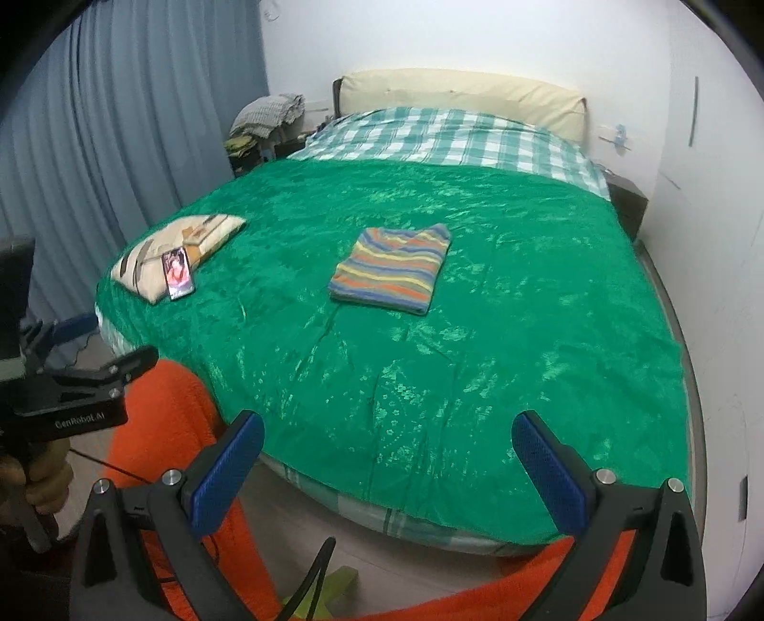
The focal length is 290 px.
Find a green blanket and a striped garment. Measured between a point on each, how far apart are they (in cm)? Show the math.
Green blanket: pixel (502, 325), depth: about 46.3 cm
Striped garment: pixel (393, 269), depth: about 57.6 cm
Gap in the image plane: about 21.2 cm
Depth gap = 57.6 - 46.3 = 11.3 cm
Straight-line distance = sqrt(gap in the image plane^2 + depth gap^2) = sqrt(21.2^2 + 11.3^2) = 24.0 cm
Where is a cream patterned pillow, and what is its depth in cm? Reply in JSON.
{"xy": [150, 263], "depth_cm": 61.6}
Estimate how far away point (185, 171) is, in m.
1.497
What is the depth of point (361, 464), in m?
0.344
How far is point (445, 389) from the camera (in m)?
0.392
